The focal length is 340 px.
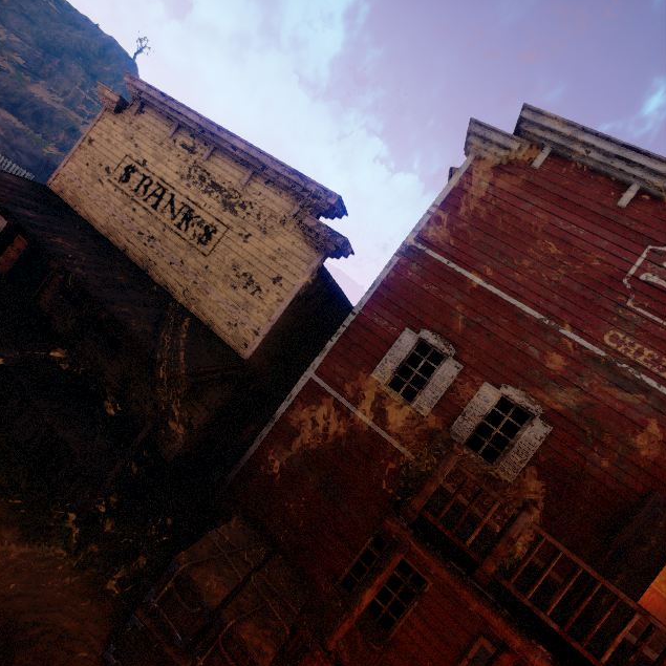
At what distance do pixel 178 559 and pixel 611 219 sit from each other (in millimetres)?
10407

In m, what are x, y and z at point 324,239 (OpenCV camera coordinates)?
(-0.22, -2.31, 8.30)

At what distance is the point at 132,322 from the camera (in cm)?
700

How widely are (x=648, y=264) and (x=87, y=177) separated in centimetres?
1558

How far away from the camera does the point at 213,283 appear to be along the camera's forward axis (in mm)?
9106

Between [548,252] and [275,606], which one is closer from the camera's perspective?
[275,606]

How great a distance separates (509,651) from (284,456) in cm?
513

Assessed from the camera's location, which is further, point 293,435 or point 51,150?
point 51,150

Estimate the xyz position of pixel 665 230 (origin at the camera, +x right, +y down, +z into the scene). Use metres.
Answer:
(6.71, -2.08, 6.80)

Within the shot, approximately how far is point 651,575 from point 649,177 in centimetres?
746

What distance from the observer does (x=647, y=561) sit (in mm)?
5606

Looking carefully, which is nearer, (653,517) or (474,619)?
(653,517)

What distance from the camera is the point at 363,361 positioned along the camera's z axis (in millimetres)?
7847

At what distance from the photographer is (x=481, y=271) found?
297 inches

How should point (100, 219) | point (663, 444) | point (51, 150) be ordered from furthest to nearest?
point (51, 150), point (100, 219), point (663, 444)

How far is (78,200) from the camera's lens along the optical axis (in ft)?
36.0

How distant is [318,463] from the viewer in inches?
302

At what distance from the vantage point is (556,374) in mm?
6830

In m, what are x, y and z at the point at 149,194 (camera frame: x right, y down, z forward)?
(-5.64, -4.25, 10.27)

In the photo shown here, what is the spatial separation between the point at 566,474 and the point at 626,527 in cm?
129

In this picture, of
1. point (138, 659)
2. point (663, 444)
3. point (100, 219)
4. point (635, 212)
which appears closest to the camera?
point (138, 659)

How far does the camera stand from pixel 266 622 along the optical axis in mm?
5400

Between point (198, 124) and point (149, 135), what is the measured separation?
2.07 m
